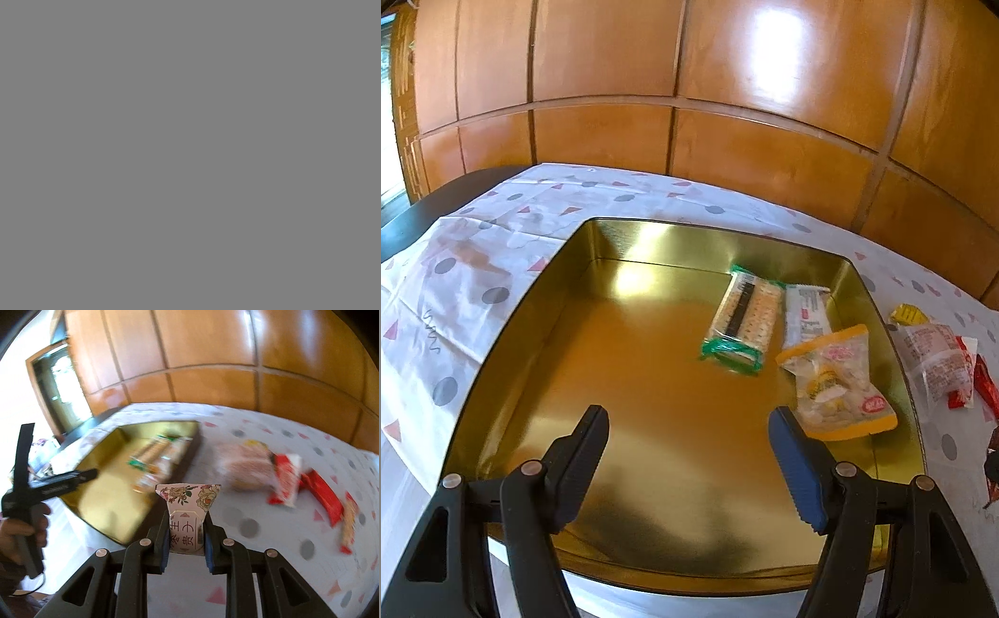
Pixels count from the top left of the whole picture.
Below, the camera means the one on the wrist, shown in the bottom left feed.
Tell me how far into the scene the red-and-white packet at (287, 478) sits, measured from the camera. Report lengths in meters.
approximately 0.190 m
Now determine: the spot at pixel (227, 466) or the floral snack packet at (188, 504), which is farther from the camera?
the spot at pixel (227, 466)
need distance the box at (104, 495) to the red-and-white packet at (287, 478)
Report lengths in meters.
approximately 0.344 m
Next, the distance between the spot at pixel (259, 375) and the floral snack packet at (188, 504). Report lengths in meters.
approximately 0.474 m
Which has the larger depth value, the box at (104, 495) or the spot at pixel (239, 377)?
the spot at pixel (239, 377)
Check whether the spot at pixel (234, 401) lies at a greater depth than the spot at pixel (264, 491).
yes
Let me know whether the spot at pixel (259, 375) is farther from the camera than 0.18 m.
yes
